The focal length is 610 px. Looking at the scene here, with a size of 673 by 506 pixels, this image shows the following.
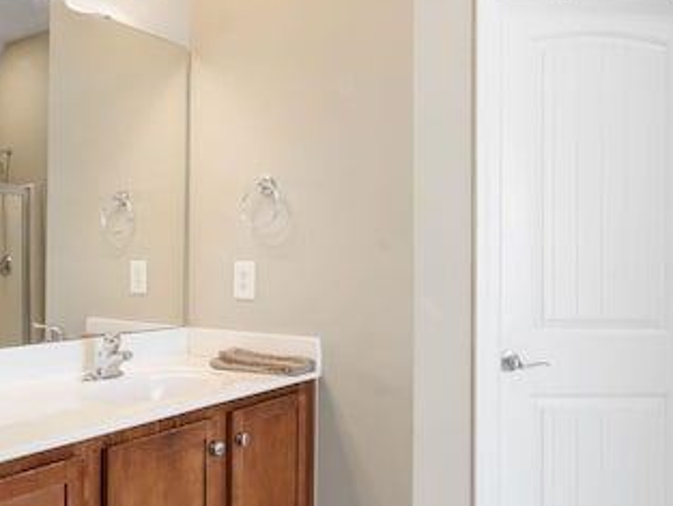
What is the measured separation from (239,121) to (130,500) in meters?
1.30

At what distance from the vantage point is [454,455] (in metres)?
1.79

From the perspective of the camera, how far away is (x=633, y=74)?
2031mm

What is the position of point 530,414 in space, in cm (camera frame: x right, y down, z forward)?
(56, 49, 195)

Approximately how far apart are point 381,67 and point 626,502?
151 cm

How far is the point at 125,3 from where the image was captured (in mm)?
1968

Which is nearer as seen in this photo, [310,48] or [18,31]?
[18,31]

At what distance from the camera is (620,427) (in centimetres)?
199

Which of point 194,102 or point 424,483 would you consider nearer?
point 424,483

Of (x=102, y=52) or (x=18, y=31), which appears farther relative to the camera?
(x=102, y=52)

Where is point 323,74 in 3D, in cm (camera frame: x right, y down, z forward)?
(-6, -56, 194)

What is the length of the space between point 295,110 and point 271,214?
340mm

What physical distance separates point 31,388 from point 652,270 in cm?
185

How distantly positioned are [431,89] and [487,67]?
164mm

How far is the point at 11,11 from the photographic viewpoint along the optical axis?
1612 millimetres

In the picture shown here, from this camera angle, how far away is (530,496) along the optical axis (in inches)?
76.5

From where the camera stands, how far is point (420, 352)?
1787 mm

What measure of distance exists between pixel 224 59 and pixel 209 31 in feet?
0.46

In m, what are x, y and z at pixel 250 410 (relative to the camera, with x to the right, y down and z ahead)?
(-0.24, 0.43, 1.63)

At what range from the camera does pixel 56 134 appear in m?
1.77

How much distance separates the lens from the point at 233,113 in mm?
2097
